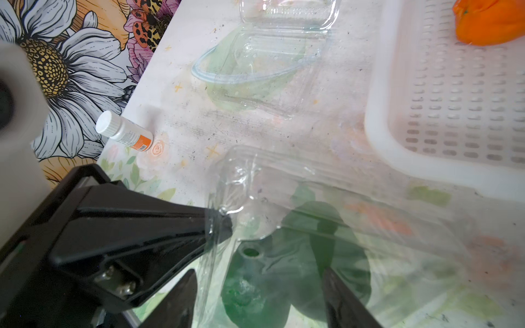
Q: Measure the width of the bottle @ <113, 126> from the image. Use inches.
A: roughly 1.5 in
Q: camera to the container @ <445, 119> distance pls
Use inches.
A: roughly 7.7 in
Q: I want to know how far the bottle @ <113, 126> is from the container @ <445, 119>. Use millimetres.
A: roughly 457 mm
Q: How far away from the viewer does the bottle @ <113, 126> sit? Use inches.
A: roughly 12.1 in
